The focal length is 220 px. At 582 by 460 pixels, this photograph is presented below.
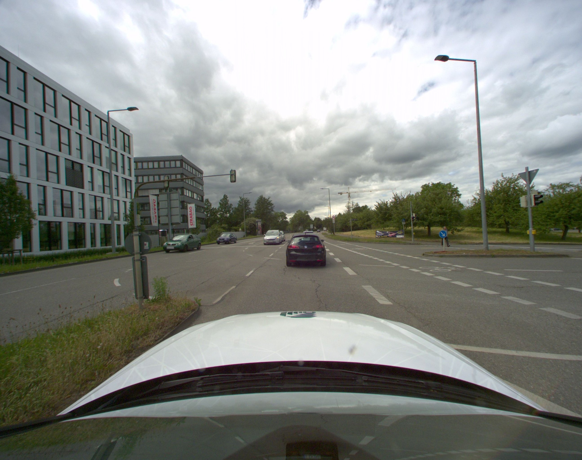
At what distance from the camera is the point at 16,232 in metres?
14.7

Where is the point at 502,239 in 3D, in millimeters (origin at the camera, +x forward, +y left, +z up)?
(24226, -23107, -1173)

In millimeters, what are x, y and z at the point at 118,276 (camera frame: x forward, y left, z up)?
(8411, 6811, -1834)

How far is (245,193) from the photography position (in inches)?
1919

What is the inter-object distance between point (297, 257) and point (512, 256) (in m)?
10.6

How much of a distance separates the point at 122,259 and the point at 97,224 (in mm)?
20139

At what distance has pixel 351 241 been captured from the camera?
27327 mm

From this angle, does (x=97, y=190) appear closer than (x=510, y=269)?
No

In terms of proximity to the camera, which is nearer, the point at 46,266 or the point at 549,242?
the point at 46,266

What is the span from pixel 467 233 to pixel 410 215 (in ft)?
35.1

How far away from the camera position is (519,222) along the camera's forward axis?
2598 centimetres

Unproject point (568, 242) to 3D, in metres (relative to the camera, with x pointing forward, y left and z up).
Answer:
(21.04, -26.42, -1.30)

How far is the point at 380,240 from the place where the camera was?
81.9ft

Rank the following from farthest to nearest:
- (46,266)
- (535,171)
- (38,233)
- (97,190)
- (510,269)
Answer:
1. (97,190)
2. (38,233)
3. (535,171)
4. (46,266)
5. (510,269)

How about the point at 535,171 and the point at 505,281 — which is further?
the point at 535,171

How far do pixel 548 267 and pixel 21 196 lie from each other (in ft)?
97.0

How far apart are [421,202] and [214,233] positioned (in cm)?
3839

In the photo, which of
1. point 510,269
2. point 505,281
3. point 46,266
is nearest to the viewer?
point 505,281

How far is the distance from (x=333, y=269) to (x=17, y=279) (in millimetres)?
11928

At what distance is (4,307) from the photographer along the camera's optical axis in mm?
4975

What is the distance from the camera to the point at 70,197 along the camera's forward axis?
81.7ft

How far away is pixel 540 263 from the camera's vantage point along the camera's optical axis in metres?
8.58

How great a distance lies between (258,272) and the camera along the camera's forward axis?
8409mm
